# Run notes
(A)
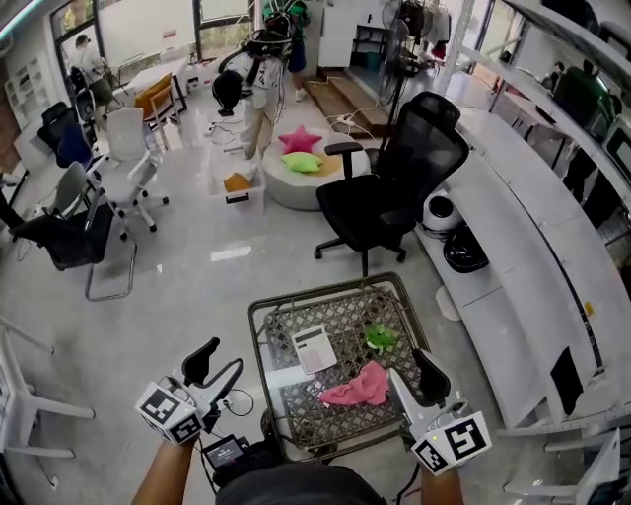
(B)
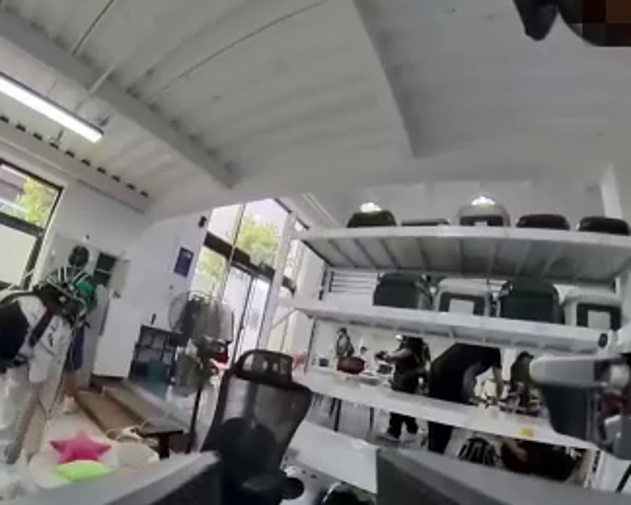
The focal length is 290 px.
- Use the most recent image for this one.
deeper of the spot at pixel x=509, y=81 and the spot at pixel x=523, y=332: The spot at pixel x=509, y=81.
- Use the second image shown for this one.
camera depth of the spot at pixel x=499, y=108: 178cm.
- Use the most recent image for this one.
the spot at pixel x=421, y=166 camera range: 224cm.
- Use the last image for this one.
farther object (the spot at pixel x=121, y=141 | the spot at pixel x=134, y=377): The spot at pixel x=134, y=377.
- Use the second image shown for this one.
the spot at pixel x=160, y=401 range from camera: 280cm.
